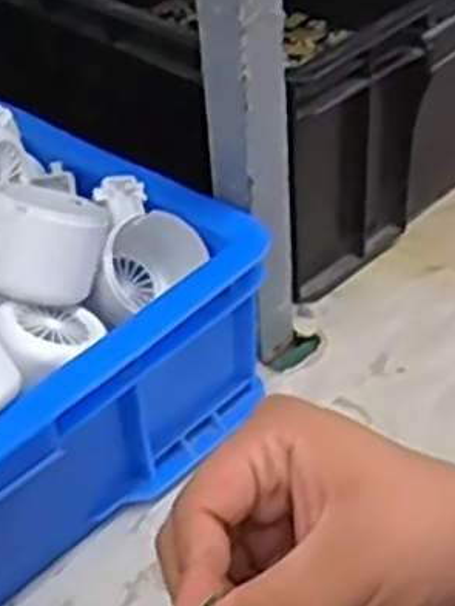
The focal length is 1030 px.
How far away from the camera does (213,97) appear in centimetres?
51.4

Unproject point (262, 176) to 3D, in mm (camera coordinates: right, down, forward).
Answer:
(18, -65, 527)

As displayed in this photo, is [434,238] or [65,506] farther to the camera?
[434,238]

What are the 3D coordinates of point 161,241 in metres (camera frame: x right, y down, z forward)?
(-0.037, -0.034, 0.564)

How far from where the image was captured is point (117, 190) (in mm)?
545

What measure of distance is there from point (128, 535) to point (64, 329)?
0.115 metres

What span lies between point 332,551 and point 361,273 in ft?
1.136

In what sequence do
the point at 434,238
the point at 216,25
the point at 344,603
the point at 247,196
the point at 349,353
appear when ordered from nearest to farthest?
the point at 344,603 < the point at 216,25 < the point at 247,196 < the point at 349,353 < the point at 434,238

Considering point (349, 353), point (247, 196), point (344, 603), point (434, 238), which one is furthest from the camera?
point (434, 238)

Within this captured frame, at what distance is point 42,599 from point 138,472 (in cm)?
7.9

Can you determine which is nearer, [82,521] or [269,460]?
[269,460]

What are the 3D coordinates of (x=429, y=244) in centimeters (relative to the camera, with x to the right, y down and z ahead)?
(13.7, -4.0, 70.4)

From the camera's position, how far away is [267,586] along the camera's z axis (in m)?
0.338

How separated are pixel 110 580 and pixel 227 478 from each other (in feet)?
0.566

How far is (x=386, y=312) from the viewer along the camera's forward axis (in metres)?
0.640

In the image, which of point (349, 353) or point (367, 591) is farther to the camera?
point (349, 353)

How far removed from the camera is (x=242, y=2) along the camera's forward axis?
0.462m

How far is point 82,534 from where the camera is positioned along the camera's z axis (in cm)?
52.9

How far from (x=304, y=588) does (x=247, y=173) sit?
24.8 centimetres

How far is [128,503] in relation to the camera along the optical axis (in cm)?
54.0

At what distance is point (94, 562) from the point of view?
0.515 m

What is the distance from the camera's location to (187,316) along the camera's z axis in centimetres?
49.9

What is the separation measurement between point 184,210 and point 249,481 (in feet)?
0.707
